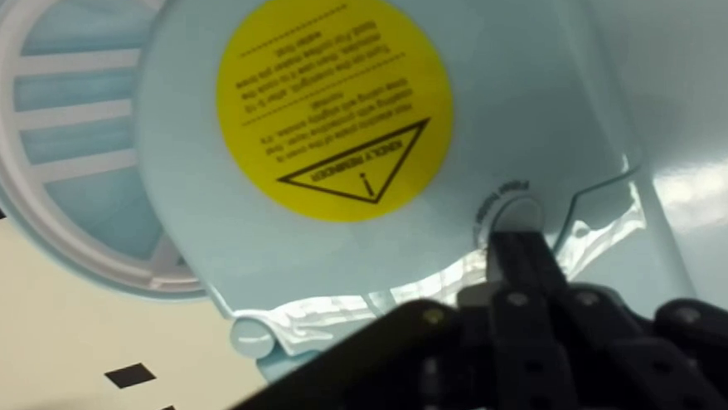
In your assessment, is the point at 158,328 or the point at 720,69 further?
the point at 158,328

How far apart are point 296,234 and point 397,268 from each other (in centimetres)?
3.2

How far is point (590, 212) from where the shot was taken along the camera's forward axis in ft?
0.539

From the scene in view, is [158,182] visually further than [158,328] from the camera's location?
No

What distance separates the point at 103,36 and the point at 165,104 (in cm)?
6.0

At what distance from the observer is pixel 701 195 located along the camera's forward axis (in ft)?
0.532

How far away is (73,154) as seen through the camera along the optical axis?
226mm

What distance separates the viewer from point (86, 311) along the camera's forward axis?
0.488m

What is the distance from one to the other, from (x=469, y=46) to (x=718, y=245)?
0.092 meters

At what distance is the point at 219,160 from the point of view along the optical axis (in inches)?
7.01

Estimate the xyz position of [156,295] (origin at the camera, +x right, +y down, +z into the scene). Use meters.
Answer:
(-0.073, 0.032, 0.220)

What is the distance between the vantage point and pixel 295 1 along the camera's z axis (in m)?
0.155

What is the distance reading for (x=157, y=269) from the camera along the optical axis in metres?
0.225

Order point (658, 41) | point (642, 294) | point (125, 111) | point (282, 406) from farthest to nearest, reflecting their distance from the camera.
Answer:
point (125, 111)
point (642, 294)
point (658, 41)
point (282, 406)

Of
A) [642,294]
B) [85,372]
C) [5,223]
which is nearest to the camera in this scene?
[642,294]

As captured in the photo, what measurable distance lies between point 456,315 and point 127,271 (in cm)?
14.5

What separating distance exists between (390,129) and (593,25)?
5.8cm

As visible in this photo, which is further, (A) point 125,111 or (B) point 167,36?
(A) point 125,111

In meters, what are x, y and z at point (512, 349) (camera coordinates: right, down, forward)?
(0.025, 0.024, 0.102)

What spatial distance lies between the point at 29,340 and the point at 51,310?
0.041m

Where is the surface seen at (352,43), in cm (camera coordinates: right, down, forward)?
(-0.3, -4.2, 15.6)

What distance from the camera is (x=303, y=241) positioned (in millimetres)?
184

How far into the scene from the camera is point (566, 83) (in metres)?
0.152
